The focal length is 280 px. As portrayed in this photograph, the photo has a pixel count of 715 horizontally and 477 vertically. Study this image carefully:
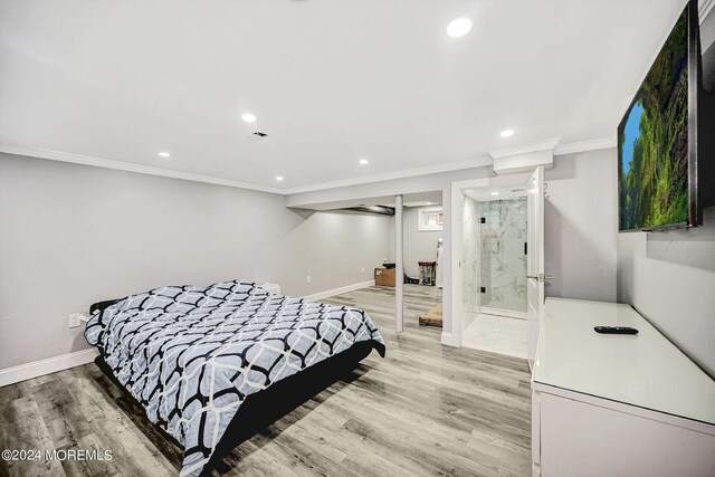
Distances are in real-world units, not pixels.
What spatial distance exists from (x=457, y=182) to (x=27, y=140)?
4347 mm

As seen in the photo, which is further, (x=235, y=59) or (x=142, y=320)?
(x=142, y=320)

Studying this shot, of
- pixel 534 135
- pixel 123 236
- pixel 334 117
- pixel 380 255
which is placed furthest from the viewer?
pixel 380 255

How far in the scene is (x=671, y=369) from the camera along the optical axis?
108 centimetres

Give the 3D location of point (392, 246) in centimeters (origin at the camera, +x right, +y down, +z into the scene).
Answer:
(110, 24, 860)

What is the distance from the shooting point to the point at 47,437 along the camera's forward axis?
1.92 meters

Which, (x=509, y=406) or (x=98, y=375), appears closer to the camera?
(x=509, y=406)

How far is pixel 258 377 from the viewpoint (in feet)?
6.23

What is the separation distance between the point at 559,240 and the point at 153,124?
12.8ft

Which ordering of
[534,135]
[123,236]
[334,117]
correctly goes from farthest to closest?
[123,236] > [534,135] > [334,117]

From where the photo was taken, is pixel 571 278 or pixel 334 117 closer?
pixel 334 117

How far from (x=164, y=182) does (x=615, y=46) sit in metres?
4.52

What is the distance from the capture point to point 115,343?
8.30ft

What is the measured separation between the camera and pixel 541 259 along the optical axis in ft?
8.06

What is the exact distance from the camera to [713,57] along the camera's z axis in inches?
39.9

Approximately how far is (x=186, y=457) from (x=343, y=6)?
232 centimetres

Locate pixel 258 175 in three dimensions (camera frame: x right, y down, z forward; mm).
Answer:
(-1449, -917, 4043)

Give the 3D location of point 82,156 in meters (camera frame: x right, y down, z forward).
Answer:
(-3.00, -0.89, 3.00)

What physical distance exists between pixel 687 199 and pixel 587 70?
38.7 inches

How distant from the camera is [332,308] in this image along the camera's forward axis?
9.75 feet

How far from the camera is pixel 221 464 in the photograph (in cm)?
170

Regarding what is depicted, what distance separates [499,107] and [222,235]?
4.03m

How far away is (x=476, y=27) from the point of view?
1225 millimetres
